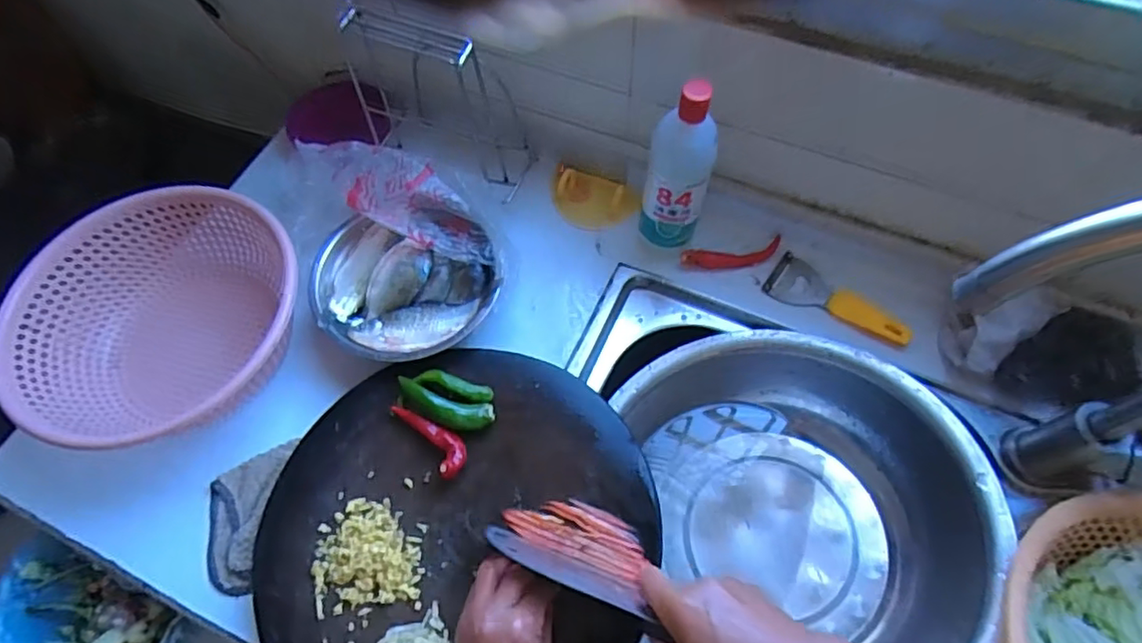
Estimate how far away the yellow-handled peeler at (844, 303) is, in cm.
63.4
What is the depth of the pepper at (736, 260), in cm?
66.0
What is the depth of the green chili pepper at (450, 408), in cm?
55.1
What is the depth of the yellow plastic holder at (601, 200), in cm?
69.2
